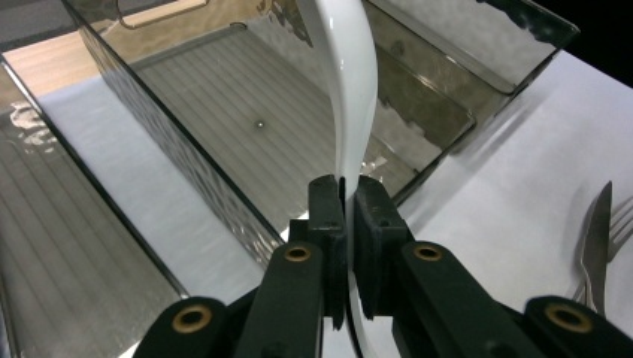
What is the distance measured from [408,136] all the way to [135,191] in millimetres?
208

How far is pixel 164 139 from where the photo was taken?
217 millimetres

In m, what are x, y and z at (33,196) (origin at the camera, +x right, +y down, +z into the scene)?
(-0.187, 0.011, 0.212)

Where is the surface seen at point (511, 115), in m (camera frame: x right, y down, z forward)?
(0.202, -0.066, 0.333)

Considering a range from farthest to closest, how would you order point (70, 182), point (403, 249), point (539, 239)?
point (539, 239) > point (70, 182) > point (403, 249)

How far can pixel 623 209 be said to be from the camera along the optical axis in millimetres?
288

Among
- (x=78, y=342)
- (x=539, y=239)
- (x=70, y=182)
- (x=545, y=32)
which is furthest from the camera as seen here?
(x=545, y=32)

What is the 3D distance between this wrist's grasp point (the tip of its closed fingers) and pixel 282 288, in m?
0.06

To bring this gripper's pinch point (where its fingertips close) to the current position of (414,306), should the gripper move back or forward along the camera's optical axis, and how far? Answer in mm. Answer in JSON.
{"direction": "back", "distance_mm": 53}

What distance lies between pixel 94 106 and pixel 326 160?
0.631 ft

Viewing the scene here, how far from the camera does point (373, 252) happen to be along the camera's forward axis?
7.5cm

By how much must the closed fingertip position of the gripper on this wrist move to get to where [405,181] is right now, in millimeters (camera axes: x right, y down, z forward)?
(63, -6, 152)

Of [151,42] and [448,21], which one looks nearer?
[151,42]

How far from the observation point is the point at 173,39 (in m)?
0.30

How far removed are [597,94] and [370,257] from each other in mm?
449

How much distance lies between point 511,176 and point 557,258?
7.6 cm

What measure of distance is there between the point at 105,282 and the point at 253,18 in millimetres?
270

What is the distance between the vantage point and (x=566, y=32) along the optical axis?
30.0 cm

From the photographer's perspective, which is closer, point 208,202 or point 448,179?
point 208,202

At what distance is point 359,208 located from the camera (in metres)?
0.09

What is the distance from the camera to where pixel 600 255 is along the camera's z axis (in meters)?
0.24

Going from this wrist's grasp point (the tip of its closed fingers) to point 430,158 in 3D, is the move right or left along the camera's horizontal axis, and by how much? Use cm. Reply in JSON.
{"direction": "right", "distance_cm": 8.0}

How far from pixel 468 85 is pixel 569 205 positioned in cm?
14.8

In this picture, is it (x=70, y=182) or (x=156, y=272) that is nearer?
(x=156, y=272)

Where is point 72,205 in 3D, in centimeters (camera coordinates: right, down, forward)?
(-16.2, 1.7, 21.3)

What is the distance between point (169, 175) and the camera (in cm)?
23.8

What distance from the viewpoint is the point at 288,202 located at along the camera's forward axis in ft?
0.79
